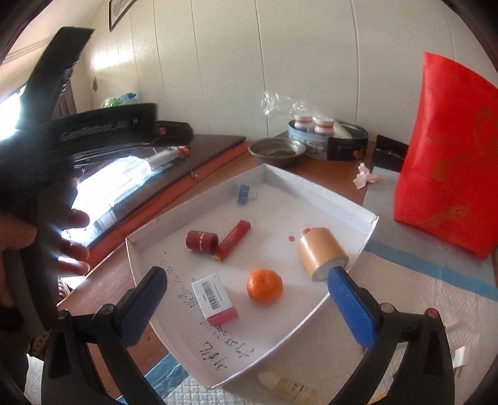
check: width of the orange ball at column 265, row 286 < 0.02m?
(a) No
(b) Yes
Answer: (a)
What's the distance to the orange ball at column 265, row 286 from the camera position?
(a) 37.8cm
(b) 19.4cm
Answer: (b)
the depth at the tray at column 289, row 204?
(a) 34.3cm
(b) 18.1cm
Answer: (a)
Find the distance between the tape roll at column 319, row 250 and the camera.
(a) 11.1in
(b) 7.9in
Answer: (b)
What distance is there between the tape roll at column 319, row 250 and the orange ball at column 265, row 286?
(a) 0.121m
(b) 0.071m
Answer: (b)
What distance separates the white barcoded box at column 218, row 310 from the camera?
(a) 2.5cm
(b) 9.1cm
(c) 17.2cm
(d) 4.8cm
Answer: (c)
